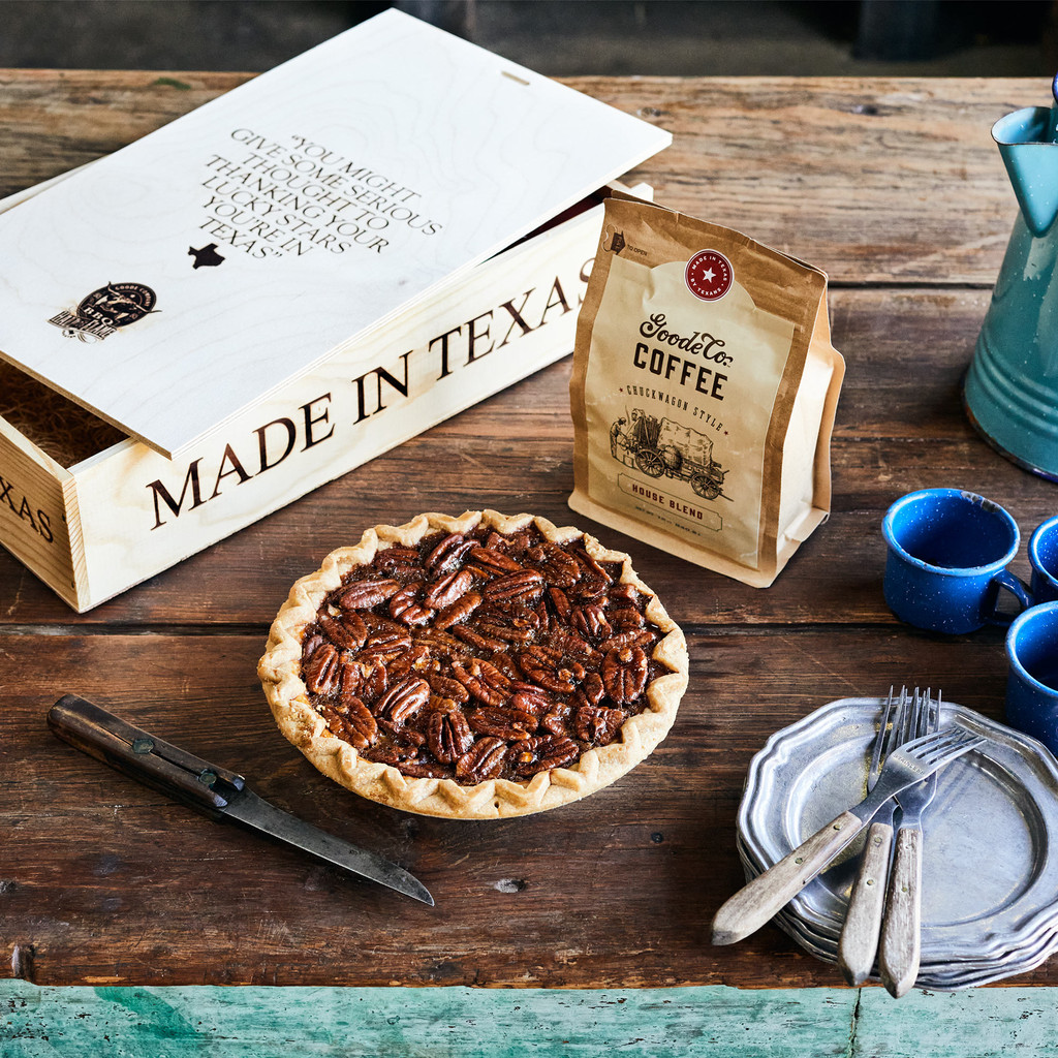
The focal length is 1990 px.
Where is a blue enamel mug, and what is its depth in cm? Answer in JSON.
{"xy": [951, 561], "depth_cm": 123.7}
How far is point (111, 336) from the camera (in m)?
1.22
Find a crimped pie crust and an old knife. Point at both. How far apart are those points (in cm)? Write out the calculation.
Crimped pie crust: at (447, 789), depth ~ 105.3 cm
Old knife: at (213, 789), depth ~ 108.5 cm
Gap in the image plane ~ 12.9 cm
Depth gap = 108.5 - 105.3 = 3.2 cm
Straight-line distance = sqrt(gap in the image plane**2 + depth gap**2) = sqrt(12.9**2 + 3.2**2) = 13.3 cm
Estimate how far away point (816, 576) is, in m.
1.25
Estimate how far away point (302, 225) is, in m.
1.32
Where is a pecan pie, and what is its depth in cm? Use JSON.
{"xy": [474, 666], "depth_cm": 113.4}
